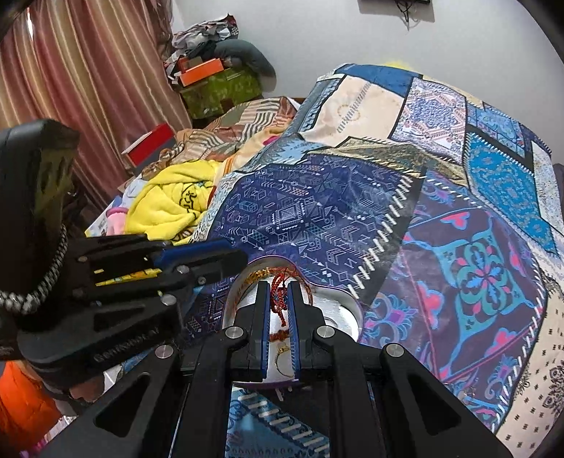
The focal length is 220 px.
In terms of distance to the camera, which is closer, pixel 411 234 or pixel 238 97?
pixel 411 234

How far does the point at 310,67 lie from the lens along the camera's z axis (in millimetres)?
1194

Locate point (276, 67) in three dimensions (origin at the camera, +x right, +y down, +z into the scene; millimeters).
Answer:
(-25, -1157, 1309)

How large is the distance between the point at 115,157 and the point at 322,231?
1683 mm

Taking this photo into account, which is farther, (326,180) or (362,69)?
(362,69)

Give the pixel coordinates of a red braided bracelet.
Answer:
(280, 298)

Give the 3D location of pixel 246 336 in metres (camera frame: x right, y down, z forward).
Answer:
(-0.013, 0.040, 0.076)

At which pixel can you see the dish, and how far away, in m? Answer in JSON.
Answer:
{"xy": [340, 309], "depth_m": 0.142}

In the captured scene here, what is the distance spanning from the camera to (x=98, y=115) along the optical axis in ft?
3.332

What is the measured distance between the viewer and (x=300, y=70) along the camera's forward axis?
4.089ft

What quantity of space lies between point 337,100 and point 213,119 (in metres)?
1.262

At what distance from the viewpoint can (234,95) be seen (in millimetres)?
1308

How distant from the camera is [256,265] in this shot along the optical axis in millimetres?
169

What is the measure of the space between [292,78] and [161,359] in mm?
1686

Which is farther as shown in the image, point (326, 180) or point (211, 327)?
point (326, 180)

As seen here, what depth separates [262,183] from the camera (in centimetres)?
26.5

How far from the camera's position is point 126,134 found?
1.266 meters

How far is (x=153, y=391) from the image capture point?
0.044 m

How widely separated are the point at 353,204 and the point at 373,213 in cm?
2.3
